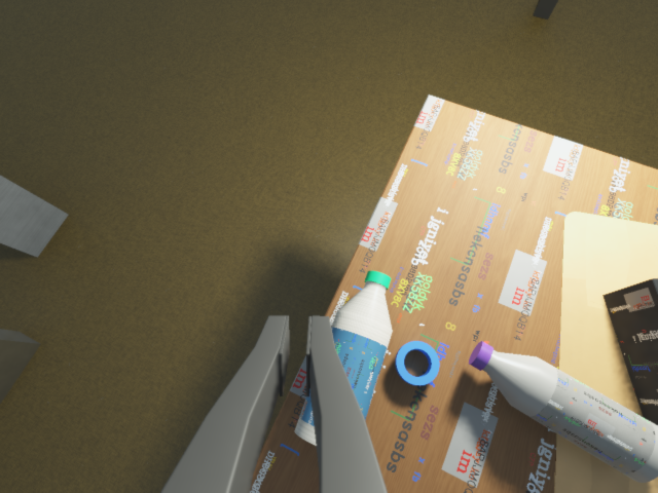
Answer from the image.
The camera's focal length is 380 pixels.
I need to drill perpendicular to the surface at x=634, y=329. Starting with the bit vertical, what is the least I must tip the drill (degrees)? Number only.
90

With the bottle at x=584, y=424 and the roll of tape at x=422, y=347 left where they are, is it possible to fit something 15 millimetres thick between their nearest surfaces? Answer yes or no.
yes

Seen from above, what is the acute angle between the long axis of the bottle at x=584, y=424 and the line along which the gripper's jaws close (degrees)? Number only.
32

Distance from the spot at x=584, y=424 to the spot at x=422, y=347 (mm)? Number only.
172

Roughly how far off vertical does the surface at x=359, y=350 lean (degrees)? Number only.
81

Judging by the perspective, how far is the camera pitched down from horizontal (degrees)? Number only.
71

